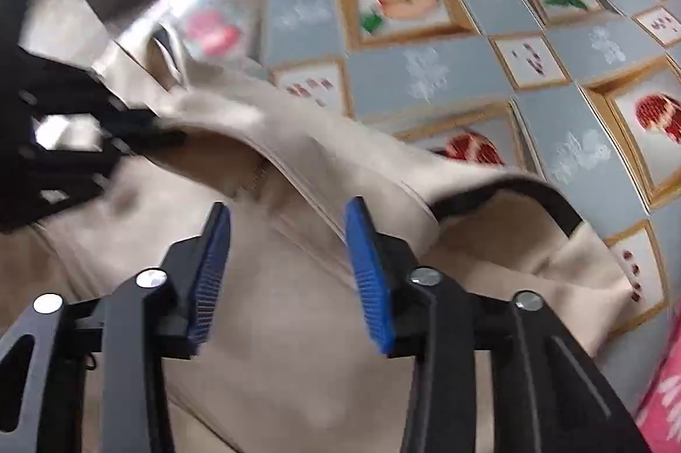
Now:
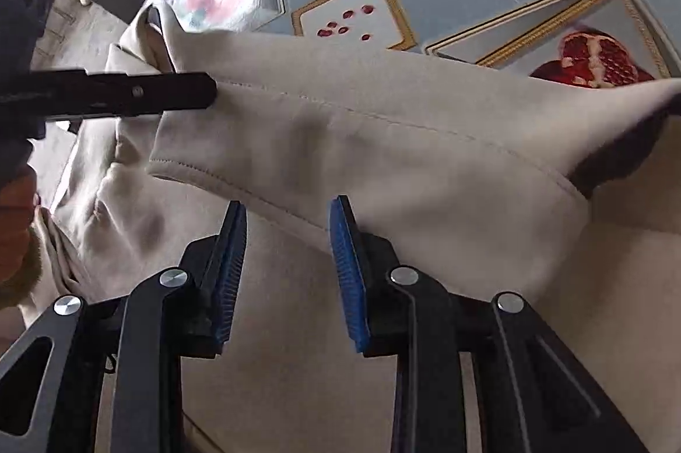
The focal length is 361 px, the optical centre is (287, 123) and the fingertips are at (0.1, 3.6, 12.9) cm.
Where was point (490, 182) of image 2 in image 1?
[378, 200]
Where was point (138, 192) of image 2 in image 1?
[121, 170]
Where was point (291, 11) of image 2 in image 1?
[270, 66]
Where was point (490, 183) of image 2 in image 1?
[378, 201]
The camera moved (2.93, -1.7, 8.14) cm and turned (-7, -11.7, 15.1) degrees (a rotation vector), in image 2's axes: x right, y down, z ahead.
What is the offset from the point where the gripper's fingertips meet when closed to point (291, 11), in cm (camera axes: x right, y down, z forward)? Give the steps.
In image 1: (270, 66)
Lens distortion: small
Without the rotation = (270, 66) rotated by (7, 11.7, -15.1) degrees = (323, 16)
Disparity in x = 323 − 291 = 32 px
Pixels from centre = 323 − 287 = 36 px
Depth = (focal length × move right − pixels from centre × move ahead) ÷ disparity = (361 × 2.93 − 36 × 8.14) ÷ 32 = (1057.73 − 293.04) ÷ 32 = 764.69 ÷ 32 = 23.9 cm
Right of the camera ≈ 0.3 cm
Down from the camera ≈ -7.8 cm
Offset = (right, down, depth) − fingertips = (0.3, -7.8, 23.9) − (0.1, 3.6, 12.9) = (0.2, -11.4, 11.0) cm
Between the fingers? no
